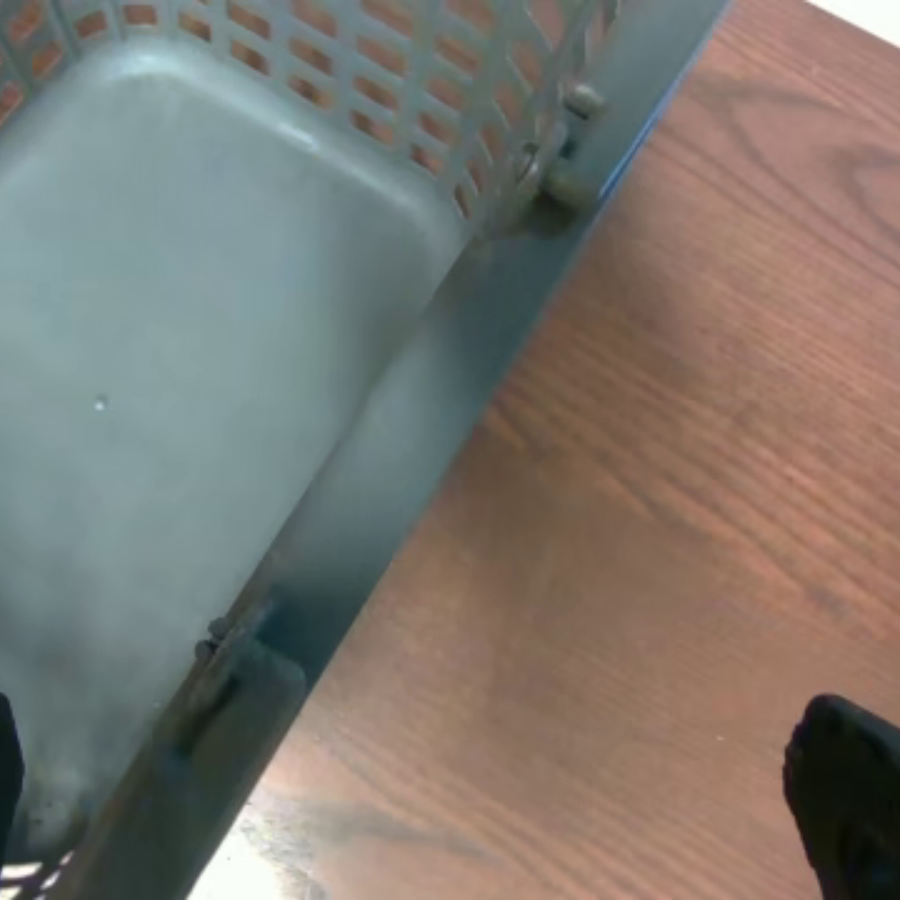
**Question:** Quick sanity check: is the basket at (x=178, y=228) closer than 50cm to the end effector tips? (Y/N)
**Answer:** Y

